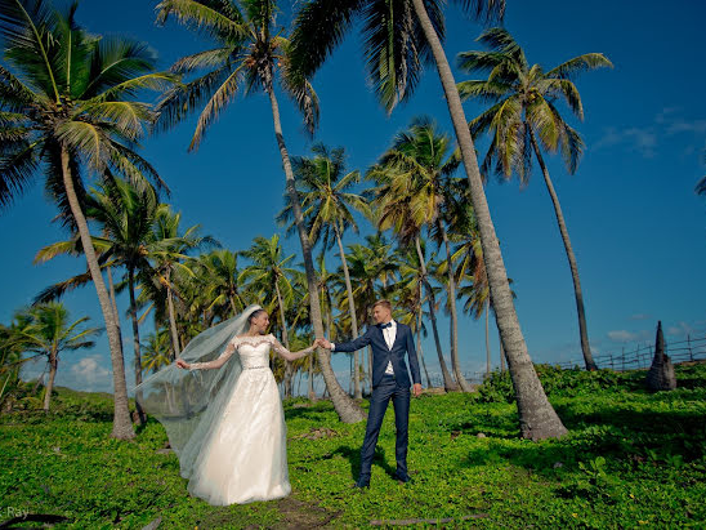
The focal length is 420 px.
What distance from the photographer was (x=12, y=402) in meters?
19.9

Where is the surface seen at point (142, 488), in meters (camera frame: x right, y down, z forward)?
(-3.10, 3.28, 6.15)

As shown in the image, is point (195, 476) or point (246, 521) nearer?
point (246, 521)

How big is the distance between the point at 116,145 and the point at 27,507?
12517 millimetres

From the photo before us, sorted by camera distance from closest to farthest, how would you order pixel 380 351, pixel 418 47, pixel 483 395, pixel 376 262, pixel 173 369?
pixel 380 351 → pixel 173 369 → pixel 418 47 → pixel 483 395 → pixel 376 262

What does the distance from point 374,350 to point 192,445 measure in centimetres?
325

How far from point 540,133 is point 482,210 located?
972cm

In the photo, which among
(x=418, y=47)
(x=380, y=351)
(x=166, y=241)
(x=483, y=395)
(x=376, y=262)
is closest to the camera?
(x=380, y=351)

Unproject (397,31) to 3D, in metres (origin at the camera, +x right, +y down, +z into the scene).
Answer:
(1.12, -5.89, 10.61)

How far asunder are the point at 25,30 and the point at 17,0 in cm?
74

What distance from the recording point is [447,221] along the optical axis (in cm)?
2392

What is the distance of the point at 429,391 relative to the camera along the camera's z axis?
27.9m

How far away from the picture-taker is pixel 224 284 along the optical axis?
105 ft

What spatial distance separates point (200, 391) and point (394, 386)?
3.37 metres

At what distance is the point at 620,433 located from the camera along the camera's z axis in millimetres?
5793

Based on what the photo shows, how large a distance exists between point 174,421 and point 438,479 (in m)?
4.33

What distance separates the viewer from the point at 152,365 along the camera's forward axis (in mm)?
48106

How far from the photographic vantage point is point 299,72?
37.2 ft

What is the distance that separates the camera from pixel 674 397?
9.70 metres

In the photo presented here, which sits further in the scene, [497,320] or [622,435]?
[497,320]

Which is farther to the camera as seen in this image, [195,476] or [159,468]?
[159,468]

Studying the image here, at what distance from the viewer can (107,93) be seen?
13.4 metres

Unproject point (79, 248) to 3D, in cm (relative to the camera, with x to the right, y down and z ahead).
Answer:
(-1222, -74, 1863)
